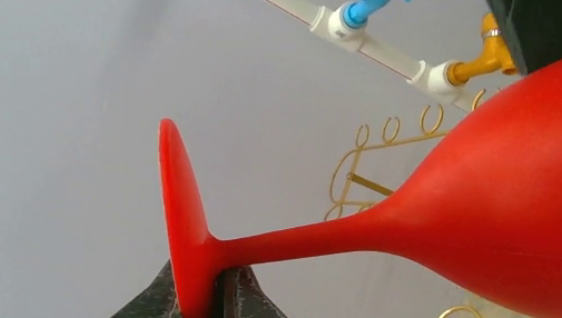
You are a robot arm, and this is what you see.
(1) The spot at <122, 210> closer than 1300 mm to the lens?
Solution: Yes.
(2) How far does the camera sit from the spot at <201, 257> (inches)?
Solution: 4.3 in.
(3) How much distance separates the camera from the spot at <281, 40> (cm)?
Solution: 79.0 cm.
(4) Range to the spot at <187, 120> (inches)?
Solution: 28.4 in.
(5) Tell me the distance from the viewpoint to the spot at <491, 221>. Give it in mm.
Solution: 117 mm.
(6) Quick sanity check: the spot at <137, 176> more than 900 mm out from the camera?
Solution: No.
